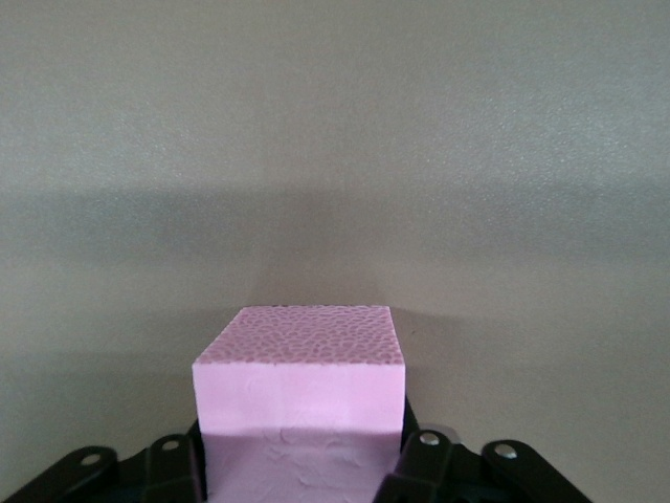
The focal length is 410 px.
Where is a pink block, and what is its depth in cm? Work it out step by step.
Position in the image: (298, 383)
Edges: (197, 404), (403, 404)
Size in the image = 403 - 197 = 206 px
Physical size ≈ 5.7 cm
Distance = focal length · physical size / size in the image = 410 · 5.7 / 206 = 11.3 cm
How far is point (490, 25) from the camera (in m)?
0.145
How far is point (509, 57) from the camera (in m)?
0.146
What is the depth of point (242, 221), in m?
0.164
